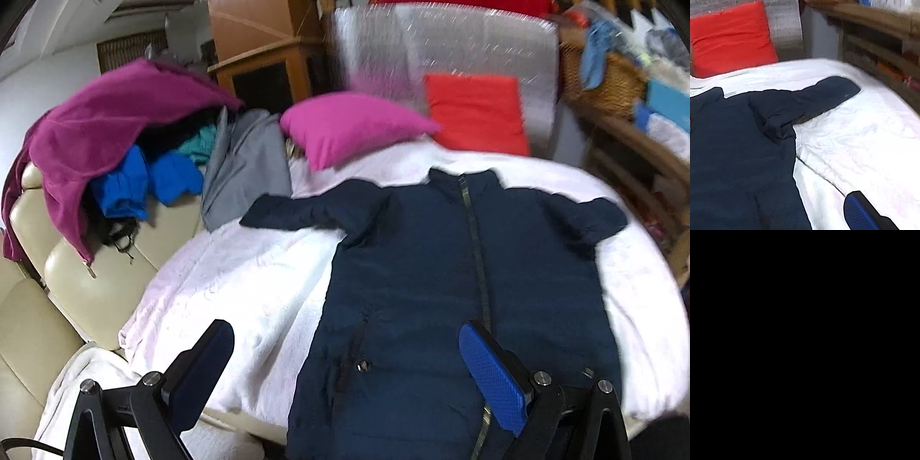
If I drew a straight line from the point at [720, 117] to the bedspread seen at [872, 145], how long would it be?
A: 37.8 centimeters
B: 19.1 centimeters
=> A
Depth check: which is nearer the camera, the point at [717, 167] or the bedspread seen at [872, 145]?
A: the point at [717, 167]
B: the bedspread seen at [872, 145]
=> A
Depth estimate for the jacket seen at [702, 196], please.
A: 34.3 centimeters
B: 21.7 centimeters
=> A
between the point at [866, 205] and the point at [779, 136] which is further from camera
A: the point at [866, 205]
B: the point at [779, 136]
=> B
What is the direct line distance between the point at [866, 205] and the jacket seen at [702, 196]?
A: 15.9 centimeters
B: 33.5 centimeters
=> B
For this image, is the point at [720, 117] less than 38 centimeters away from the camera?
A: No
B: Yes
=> A
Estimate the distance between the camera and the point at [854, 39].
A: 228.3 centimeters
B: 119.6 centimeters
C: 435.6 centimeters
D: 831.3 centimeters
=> B
